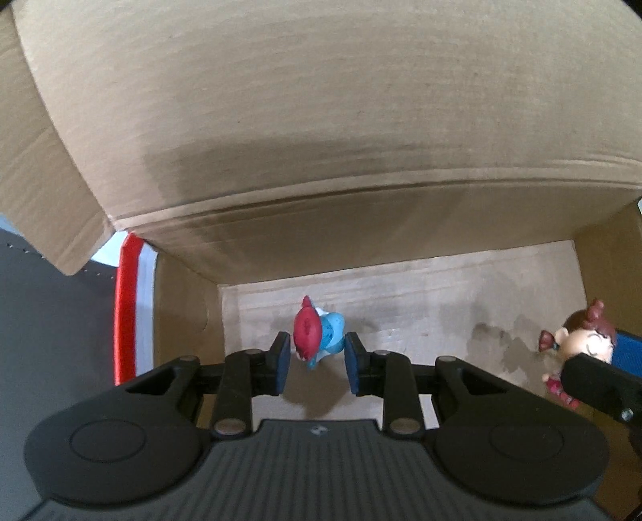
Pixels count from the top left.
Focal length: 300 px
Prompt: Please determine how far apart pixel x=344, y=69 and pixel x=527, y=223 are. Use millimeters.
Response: Straight line: 160 mm.

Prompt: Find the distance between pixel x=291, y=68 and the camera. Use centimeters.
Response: Maybe 7.4 cm.

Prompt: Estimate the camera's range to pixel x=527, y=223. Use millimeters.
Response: I'd estimate 162 mm.

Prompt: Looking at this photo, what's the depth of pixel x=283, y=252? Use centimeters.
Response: I'd estimate 17.7 cm.

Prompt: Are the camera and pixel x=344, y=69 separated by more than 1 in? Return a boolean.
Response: True

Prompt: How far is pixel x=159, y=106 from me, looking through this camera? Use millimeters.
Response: Pixel x=159, y=106 sits about 77 mm away.

